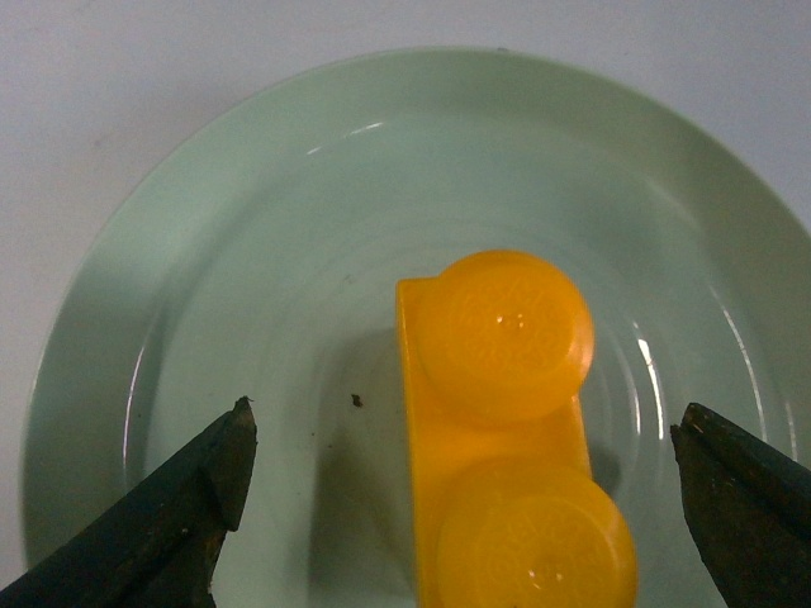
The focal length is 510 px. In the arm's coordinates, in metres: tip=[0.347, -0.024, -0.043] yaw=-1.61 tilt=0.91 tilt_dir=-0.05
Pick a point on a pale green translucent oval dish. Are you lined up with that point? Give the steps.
Pale green translucent oval dish: at (254, 253)
Spot straight below the gripper: (461, 434)
Gap right in the picture ≈ -0.049 m
Gap up in the picture ≈ 0.049 m
Picture right, in the arm's axes = (cos(yaw), sin(yaw)) = (cos(-1.61), sin(-1.61)) = (-0.039, -0.999)
Picture up, in the arm's axes = (-sin(yaw), cos(yaw)) = (0.999, -0.039)
Move = gap right × picture right + gap up × picture up = -0.049 × (-0.039, -0.999) + 0.049 × (0.999, -0.039) = (0.051, 0.047) m
Target = tip + move = (0.347, -0.024) + (0.051, 0.047) = (0.398, 0.023) m
Distance to move = √(0.051² + 0.047²) = 0.069 m
Lined up (within 0.02 m)? 0.069 ≥ 0.02, so no
